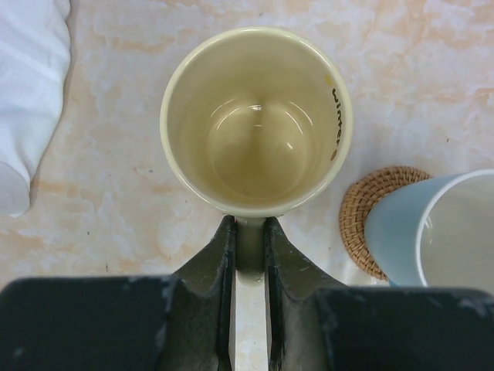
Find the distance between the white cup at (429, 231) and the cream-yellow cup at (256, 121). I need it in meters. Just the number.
0.184

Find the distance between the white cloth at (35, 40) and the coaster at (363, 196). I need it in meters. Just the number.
0.306

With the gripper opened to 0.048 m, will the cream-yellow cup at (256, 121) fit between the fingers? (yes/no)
No

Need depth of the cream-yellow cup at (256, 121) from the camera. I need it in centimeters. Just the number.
16.4

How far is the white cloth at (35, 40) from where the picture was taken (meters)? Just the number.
0.251

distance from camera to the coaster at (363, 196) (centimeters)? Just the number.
25.5

